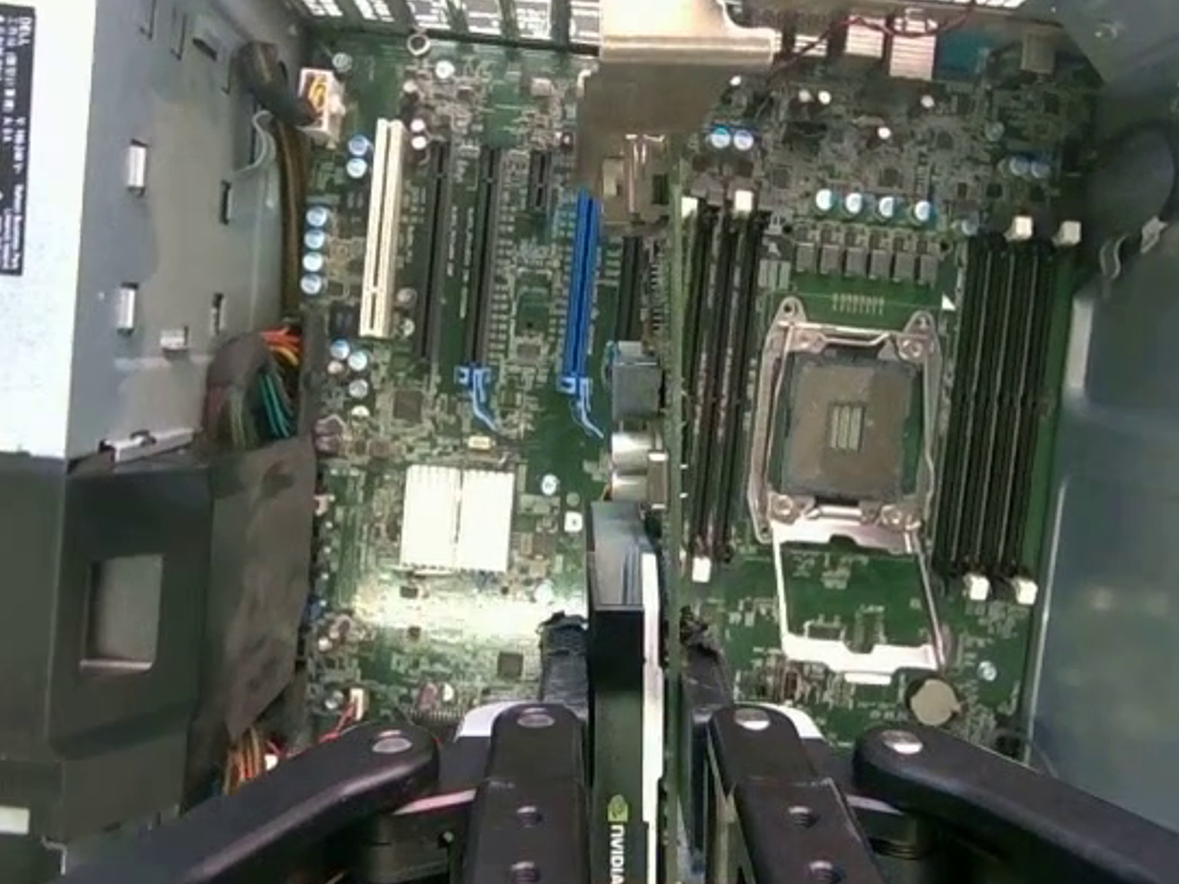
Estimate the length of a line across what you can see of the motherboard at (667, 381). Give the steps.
Actual size ≈ 30.9 cm
Endpoints: (316, 371), (1056, 393)
Size in pixels = √((1056 − 316)² + (393 − 371)²) = 740 px
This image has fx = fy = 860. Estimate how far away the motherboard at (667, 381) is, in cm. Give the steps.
Depth = focal length × actual size ÷ size in pixels = 860 × 30.9 ÷ 740 = 35.9 cm
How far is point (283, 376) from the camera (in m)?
0.328
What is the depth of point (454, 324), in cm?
35.3
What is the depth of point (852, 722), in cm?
36.5
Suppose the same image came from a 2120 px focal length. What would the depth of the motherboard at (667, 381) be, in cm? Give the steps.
Depth = focal length × actual size ÷ size in pixels = 2120 × 30.9 ÷ 740 = 88.5 cm
